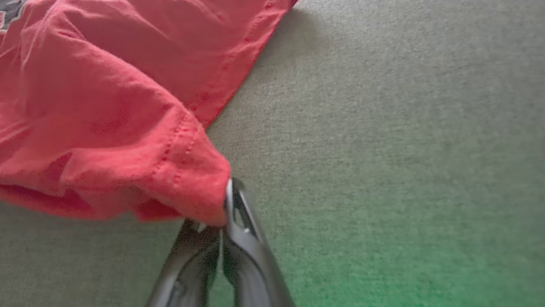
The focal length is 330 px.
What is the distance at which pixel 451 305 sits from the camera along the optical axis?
9.7 cm

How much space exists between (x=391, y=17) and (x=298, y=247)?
130 mm

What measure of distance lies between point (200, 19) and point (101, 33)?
1.92 inches

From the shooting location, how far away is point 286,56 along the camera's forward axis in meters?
0.174

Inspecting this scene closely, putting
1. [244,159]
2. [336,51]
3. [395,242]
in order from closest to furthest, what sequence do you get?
[395,242] < [244,159] < [336,51]

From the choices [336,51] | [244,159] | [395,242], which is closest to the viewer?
[395,242]

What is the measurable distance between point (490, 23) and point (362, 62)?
5.7 cm

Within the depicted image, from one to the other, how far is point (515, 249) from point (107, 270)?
0.425 ft

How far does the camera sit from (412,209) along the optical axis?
0.374 feet

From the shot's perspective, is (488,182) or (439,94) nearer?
(488,182)

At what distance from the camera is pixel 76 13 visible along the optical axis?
0.133 metres

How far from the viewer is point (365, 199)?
0.119m

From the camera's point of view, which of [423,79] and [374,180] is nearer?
[374,180]

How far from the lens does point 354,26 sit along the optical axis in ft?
0.586

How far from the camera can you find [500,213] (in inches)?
4.29

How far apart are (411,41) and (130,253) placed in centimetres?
15.3

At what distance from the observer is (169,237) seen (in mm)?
122

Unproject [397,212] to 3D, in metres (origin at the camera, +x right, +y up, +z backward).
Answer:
(0.039, -0.018, -0.114)

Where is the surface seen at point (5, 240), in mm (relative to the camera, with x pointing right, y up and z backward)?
(-121, -40, -135)

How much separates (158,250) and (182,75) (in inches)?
3.10

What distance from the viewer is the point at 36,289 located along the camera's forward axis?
0.120m

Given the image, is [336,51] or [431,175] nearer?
[431,175]

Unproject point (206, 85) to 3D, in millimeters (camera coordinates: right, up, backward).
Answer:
(-31, 32, -152)
